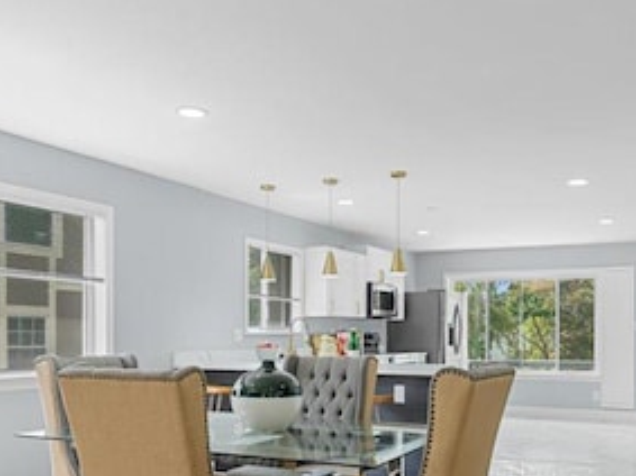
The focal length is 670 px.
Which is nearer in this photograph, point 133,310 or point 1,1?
point 1,1

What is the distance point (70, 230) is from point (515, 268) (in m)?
6.19

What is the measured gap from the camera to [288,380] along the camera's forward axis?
2.97 metres

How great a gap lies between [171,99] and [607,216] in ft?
15.6

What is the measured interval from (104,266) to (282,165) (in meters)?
1.43

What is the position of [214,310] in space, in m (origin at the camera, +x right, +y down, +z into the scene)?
(-0.86, 0.65, 5.93)

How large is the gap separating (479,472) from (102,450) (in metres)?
1.44

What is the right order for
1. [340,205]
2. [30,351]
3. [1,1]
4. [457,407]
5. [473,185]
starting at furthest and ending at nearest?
[340,205] → [473,185] → [30,351] → [1,1] → [457,407]

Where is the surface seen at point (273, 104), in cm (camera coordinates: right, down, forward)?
(-21, -68, 372)

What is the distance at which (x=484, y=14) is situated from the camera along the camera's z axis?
2.59 m

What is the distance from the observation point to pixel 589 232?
25.2ft

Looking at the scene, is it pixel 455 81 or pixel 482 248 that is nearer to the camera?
pixel 455 81

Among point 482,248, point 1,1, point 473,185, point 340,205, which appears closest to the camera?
point 1,1

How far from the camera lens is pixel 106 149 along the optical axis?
475 cm

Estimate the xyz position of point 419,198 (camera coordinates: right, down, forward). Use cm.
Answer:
(94, -34, 608)

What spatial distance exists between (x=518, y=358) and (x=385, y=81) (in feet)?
22.2

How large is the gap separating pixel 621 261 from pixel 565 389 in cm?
186

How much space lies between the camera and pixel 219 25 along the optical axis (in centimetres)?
284

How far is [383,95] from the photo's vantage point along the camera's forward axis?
3508 millimetres

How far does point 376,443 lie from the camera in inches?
108

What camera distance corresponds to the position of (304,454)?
2.49 metres

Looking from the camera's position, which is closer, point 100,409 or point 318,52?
point 100,409

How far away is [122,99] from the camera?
3.76 meters
